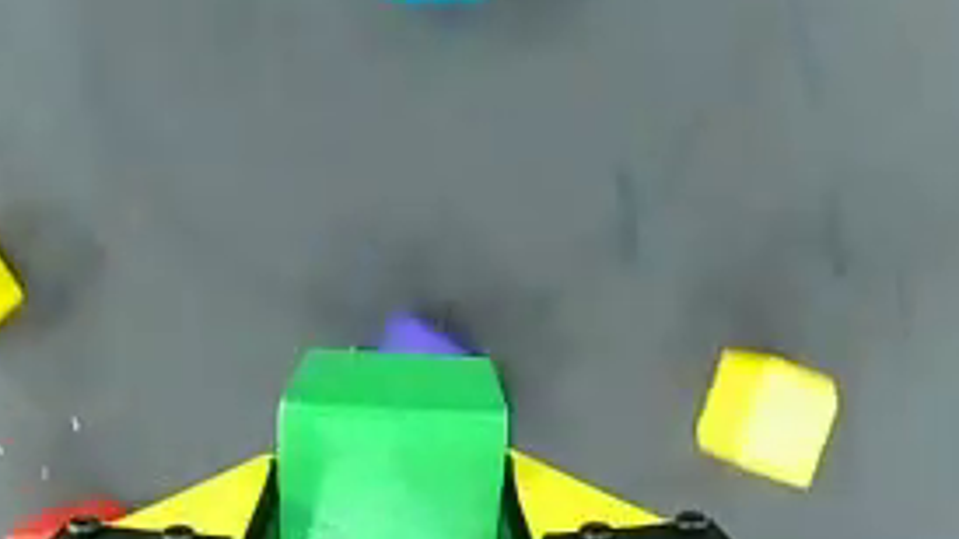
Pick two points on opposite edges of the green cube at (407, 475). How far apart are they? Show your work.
Real size ≈ 3.1 cm
Edges: (273, 468), (501, 481)
Size in pixels = √((501 - 273)² + (481 - 468)²) = 228 px
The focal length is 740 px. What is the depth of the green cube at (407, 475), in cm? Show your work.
Depth = focal length × real size / size in pixels = 740 × 3.1 / 228 = 10.1 cm
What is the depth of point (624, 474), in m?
0.223
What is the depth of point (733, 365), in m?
0.221
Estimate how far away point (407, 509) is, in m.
0.093
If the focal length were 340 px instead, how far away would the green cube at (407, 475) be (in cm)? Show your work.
Depth = focal length × real size / size in pixels = 340 × 3.1 / 228 = 4.6 cm
